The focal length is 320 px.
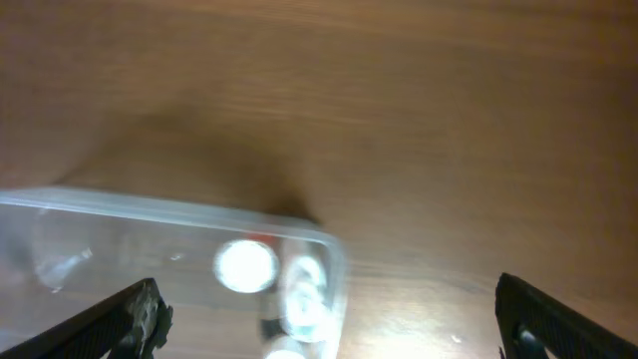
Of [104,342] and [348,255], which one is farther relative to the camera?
[348,255]

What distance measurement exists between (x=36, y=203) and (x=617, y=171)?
64.0 cm

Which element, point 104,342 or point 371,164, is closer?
point 104,342

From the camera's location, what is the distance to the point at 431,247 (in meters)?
0.36

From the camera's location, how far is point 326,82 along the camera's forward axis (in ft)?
1.11

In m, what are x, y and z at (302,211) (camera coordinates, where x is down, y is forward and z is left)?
(0.036, 0.350, 0.015)

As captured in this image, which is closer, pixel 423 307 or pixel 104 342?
pixel 104 342

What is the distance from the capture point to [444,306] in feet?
1.22

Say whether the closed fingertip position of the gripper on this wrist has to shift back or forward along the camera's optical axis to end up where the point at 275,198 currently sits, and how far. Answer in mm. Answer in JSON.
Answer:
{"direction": "forward", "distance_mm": 252}

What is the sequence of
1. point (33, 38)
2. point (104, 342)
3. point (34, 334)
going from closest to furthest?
1. point (104, 342)
2. point (33, 38)
3. point (34, 334)

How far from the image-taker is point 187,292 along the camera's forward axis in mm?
350

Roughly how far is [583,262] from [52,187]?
23.55 inches

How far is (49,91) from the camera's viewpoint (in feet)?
1.06

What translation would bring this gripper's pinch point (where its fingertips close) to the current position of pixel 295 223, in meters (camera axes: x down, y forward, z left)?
(0.013, 0.246, 0.021)

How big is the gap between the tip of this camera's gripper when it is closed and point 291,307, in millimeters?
164

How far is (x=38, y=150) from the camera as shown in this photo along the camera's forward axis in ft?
1.07

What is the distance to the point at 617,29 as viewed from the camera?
356 mm

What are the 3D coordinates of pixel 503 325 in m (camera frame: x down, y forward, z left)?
(0.042, 0.091, -0.053)

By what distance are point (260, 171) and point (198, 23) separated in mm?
162

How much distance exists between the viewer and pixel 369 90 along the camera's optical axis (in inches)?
13.50

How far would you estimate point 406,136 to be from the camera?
350 millimetres

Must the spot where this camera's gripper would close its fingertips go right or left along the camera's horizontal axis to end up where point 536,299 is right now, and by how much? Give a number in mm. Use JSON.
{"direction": "right", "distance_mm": 53}

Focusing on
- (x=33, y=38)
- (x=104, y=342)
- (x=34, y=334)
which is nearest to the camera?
(x=104, y=342)

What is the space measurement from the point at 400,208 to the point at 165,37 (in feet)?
0.99

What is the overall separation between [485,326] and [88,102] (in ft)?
1.65

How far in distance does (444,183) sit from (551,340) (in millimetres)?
300

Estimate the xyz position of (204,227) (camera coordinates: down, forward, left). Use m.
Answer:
(0.053, 0.344, 0.118)
